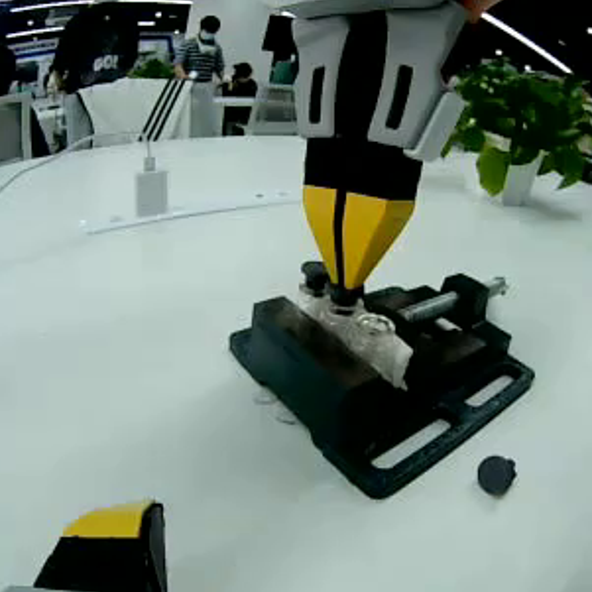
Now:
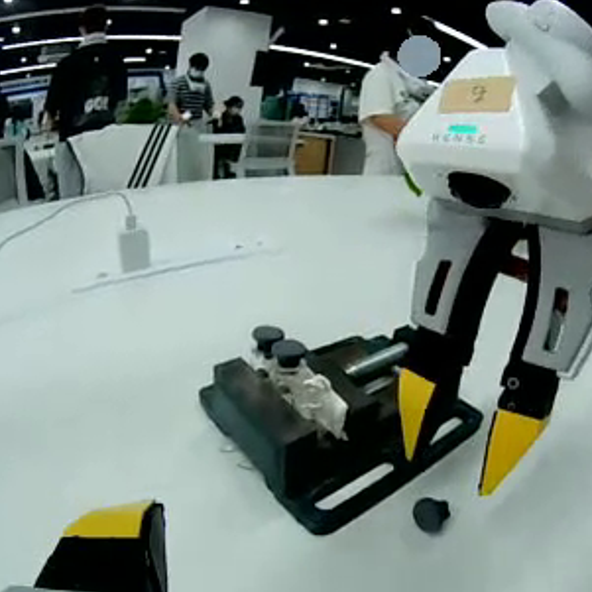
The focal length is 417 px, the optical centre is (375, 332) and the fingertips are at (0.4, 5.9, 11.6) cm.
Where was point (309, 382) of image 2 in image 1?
[368, 323]
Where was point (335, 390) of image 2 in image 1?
[397, 333]
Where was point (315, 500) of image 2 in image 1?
[371, 457]
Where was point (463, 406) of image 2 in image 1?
[513, 363]
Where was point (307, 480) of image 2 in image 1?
[361, 436]
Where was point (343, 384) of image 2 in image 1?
[402, 328]
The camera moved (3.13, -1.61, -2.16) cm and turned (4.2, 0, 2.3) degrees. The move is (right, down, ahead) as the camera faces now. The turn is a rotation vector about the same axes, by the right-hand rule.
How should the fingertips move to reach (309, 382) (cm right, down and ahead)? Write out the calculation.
In image 1: (368, 323)
Lens distortion: small
Corrected for the turn = (368, 323) rotated by (-4.2, 0, -2.3) degrees = (368, 354)
Parallax in x = 368 − 309 = 59 px
Pixels from centre = 368 − 375 = -7 px
Depth = (focal length × move right − pixels from centre × move ahead) / parallax = (417 × 3.13 − (-7) × (-2.16)) / 59 = (1305.21 − 15.12) / 59 = 1290.09 / 59 = 21.9 cm
Right of the camera = (x − centre x) × depth / focal length = (309 − 375) × 21.9 / 417 = -3.5 cm
Down from the camera = (y − centre y) × depth / focal length = (382 − 332) × 21.9 / 417 = 2.6 cm
Offset = (right, down, depth) − fingertips = (-3.5, 2.6, 21.9) − (0.4, 5.9, 11.6) = (-3.9, -3.3, 10.3) cm
Between the fingers? no
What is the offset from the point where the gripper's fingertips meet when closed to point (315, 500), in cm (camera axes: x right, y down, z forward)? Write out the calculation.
In image 1: (371, 457)
Lens distortion: small
Corrected for the turn = (371, 457) rotated by (-4.2, 0, -2.3) degrees = (377, 491)
Parallax in x = 377 − 315 = 62 px
Pixels from centre = 377 − 375 = 2 px
Depth = (focal length × move right − pixels from centre × move ahead) / parallax = (417 × 3.13 − 2 × (-2.16)) / 62 = (1305.21 − (-4.32)) / 62 = 1309.53 / 62 = 21.1 cm
Right of the camera ≈ -3.2 cm
Down from the camera ≈ 9.1 cm
Offset = (right, down, depth) − fingertips = (-3.2, 9.1, 21.1) − (0.4, 5.9, 11.6) = (-3.6, 3.2, 9.5) cm
Between the fingers? no
